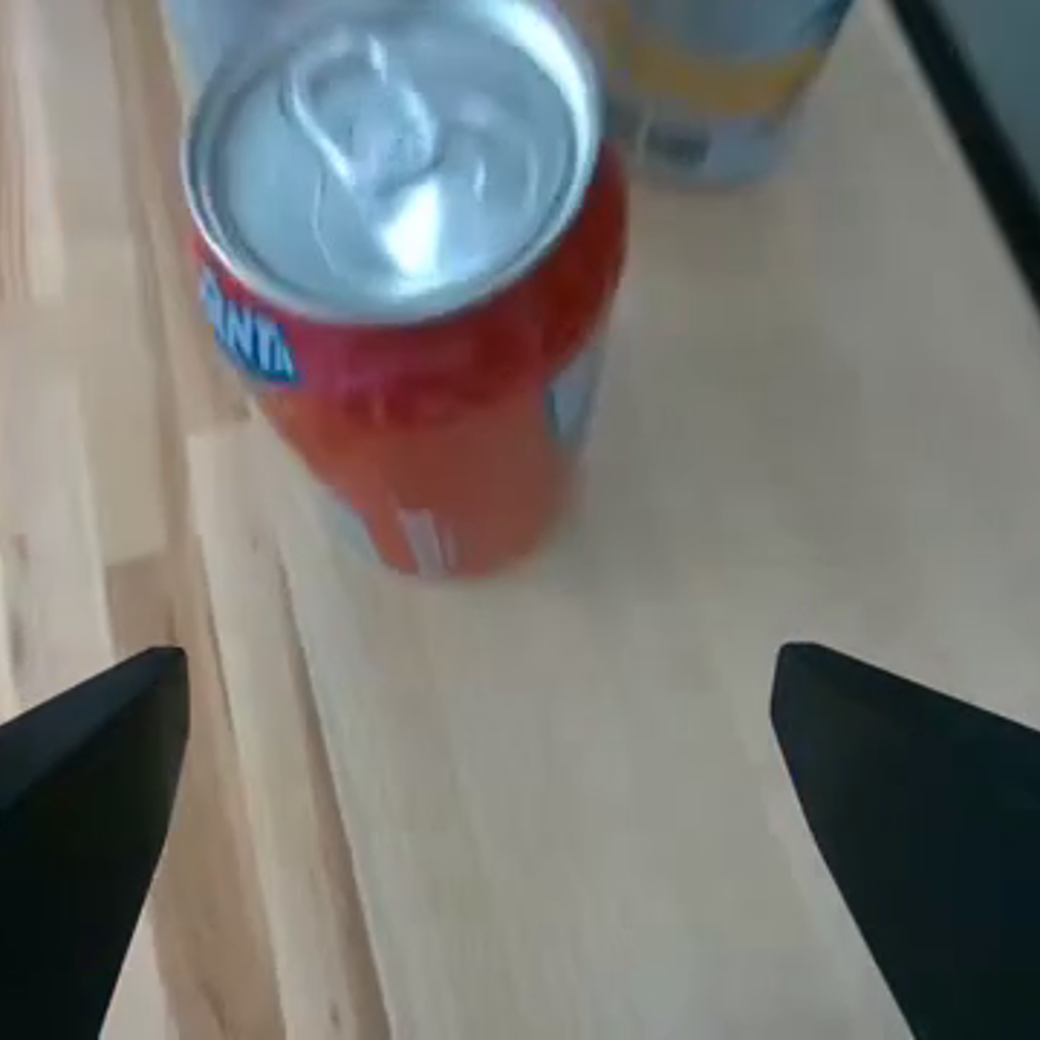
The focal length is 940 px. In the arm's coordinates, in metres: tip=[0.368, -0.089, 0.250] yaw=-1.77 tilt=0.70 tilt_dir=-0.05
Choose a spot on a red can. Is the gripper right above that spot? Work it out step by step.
Red can: at (403, 169)
Spot straight below the gripper: (513, 773)
Error right in the image ≈ -0.009 m
Error up in the image ≈ 0.065 m
Image right, in the arm's axes = (cos(yaw), sin(yaw)) = (cos(-1.77), sin(-1.77)) = (-0.198, -0.980)
Image up, in the arm's axes = (-sin(yaw), cos(yaw)) = (0.980, -0.198)
Move = error right × image right + error up × image up = -0.009 × (-0.198, -0.980) + 0.065 × (0.980, -0.198) = (0.065, -0.004) m
Goal = tip + move = (0.368, -0.089) + (0.065, -0.004) = (0.433, -0.093) m
Distance to move = √(0.065² + (-0.004)²) = 0.065 m
Lined up (within 0.02 m)? 0.065 ≥ 0.02, so no
